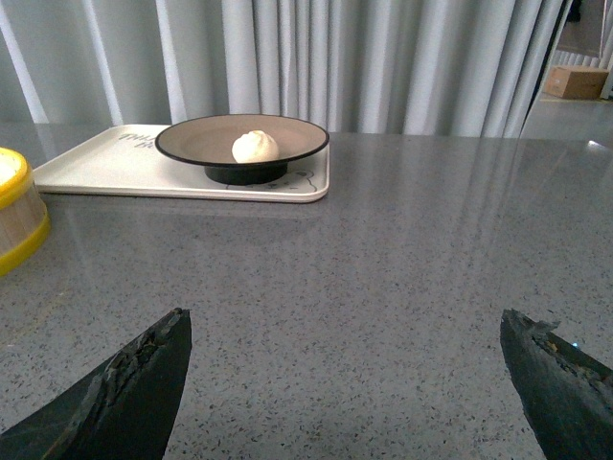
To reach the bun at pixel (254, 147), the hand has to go left.
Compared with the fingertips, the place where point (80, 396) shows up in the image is lower.
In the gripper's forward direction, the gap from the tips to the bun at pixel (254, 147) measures 0.382 m.
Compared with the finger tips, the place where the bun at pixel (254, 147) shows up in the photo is higher.
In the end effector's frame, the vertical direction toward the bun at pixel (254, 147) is down.
